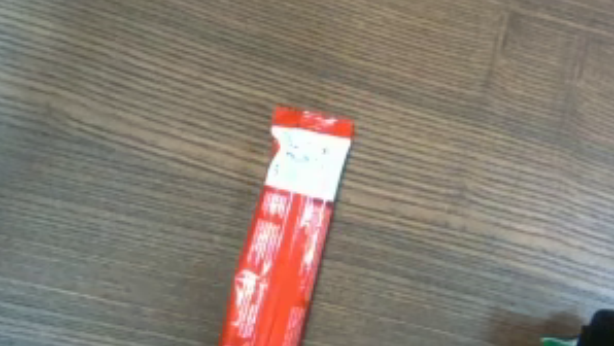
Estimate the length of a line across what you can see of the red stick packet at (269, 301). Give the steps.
Real size ~ 2.8 cm
Opposite edges: (234, 293), (306, 311)
Size in pixels = sqrt((306 - 234)**2 + (311 - 293)**2) = 74 px
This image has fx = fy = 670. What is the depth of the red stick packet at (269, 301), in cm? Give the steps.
Distance from the camera = focal length * real size / size in pixels = 670 * 2.8 / 74 = 25.4 cm
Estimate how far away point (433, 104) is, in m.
0.271
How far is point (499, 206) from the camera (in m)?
0.271
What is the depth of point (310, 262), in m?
0.250
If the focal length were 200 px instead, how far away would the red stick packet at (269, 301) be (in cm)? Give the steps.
Distance from the camera = focal length * real size / size in pixels = 200 * 2.8 / 74 = 7.6 cm
